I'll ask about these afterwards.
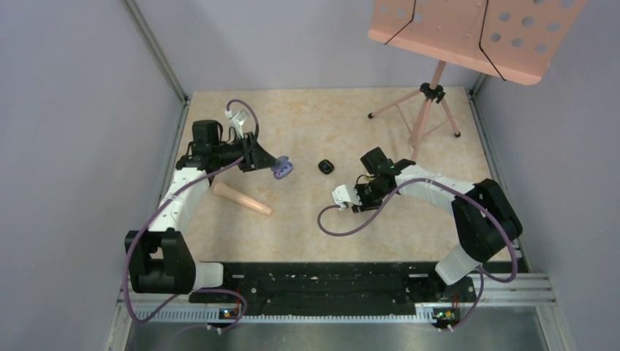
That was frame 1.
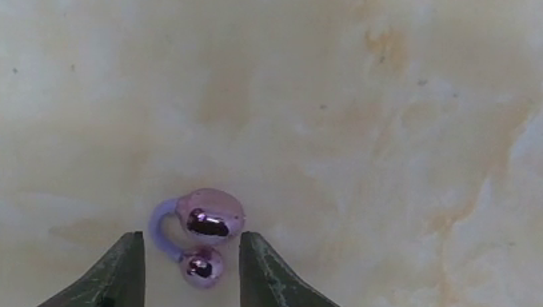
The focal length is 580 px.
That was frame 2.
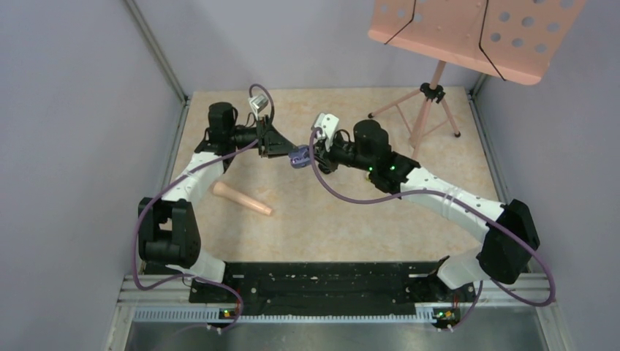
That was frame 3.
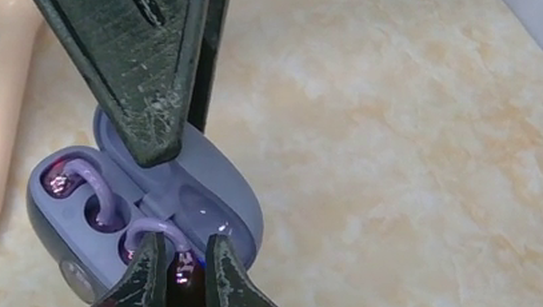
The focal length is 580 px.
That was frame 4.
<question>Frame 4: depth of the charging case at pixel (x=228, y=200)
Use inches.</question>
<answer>Approx. 5.9 inches</answer>
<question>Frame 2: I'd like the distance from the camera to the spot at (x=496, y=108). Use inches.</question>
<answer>Approx. 7.2 inches</answer>
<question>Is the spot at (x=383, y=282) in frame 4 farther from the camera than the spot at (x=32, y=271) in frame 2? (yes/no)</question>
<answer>Yes</answer>
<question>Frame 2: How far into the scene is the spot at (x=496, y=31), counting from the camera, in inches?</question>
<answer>Approx. 6.9 inches</answer>
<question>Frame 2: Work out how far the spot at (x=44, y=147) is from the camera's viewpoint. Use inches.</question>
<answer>Approx. 5.9 inches</answer>
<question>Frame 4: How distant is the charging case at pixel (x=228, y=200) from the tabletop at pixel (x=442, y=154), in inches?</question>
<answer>Approx. 15.6 inches</answer>
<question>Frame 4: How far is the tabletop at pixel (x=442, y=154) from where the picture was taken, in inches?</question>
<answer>Approx. 20.2 inches</answer>
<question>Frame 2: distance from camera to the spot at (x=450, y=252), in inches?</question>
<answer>Approx. 7.7 inches</answer>
